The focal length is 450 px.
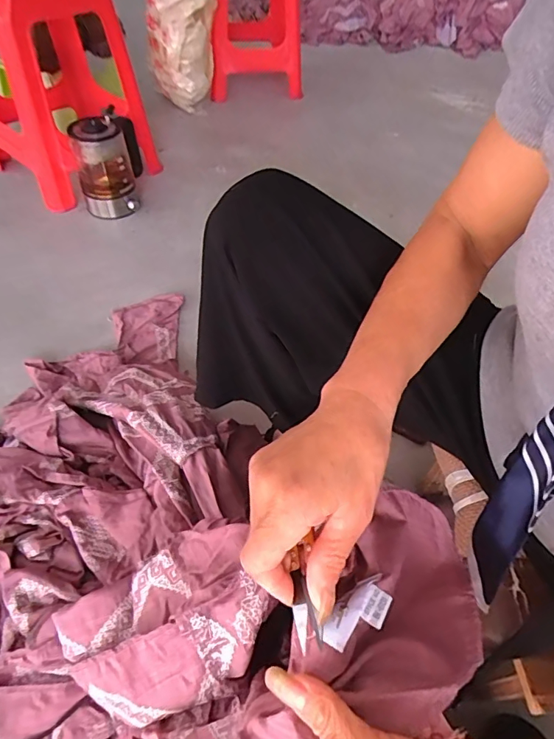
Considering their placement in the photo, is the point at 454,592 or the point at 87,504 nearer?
the point at 454,592

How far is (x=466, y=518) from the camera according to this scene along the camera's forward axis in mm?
493

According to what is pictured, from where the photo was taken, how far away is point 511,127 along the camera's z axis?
0.257 metres

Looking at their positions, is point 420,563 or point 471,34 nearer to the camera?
point 420,563

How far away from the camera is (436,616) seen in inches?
11.17

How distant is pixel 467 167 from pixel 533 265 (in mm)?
120

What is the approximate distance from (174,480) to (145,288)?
598 mm

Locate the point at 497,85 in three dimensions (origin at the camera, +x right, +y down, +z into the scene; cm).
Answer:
(86.6, -111.2, 178.2)

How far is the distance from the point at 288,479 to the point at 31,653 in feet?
1.242

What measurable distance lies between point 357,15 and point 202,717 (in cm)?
264.5

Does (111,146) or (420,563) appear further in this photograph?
(111,146)

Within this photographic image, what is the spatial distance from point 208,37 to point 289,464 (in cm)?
168.9

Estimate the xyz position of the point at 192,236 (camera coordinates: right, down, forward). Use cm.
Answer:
(-20.7, -32.7, 111.7)

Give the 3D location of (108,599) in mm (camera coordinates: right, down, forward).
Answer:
(-150, 205, 404)

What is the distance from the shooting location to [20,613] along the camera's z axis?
0.476 meters

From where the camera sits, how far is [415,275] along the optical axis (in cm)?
32.8

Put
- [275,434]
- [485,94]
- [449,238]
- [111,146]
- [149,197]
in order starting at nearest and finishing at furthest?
1. [449,238]
2. [275,434]
3. [111,146]
4. [149,197]
5. [485,94]

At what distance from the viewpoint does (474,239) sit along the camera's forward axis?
342 millimetres

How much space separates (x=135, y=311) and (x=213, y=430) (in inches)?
17.19

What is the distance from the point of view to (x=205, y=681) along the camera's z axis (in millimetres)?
348

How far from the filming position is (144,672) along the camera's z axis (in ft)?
1.195

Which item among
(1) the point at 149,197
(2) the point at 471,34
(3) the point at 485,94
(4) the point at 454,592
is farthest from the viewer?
(2) the point at 471,34

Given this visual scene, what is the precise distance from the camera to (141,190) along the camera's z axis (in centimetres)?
114.7
